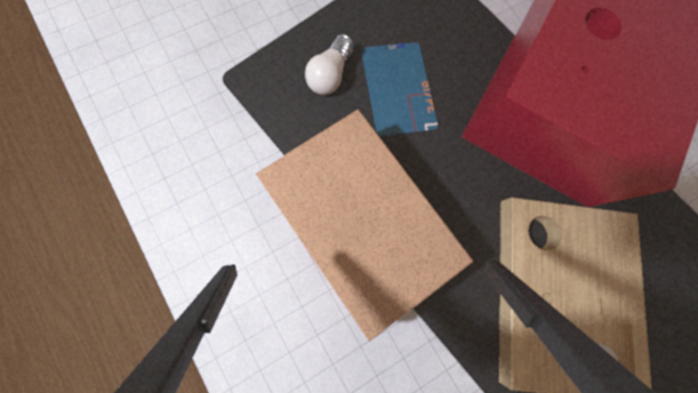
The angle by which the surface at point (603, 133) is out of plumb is 90°.
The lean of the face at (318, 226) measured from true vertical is 90°.
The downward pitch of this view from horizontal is 75°.
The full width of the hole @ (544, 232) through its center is 3 cm.
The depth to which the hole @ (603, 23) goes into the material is 1 cm.
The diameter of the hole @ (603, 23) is 3 cm.
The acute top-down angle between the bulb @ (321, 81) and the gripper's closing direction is 58°.
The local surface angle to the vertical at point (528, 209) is 90°.
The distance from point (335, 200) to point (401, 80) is 15 cm.
